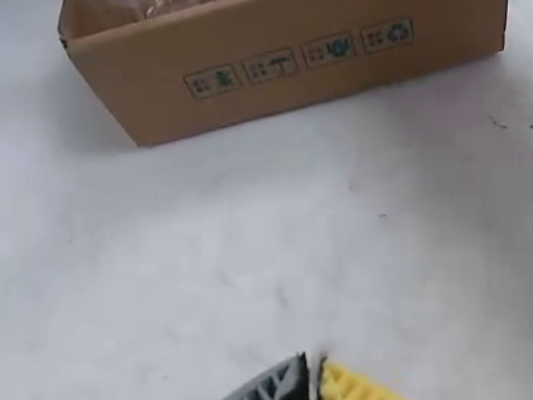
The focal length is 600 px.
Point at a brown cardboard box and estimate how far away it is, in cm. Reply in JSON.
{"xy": [297, 49], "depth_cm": 25.3}
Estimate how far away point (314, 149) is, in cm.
26.0
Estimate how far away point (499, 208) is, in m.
0.220
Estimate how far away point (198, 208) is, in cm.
25.8
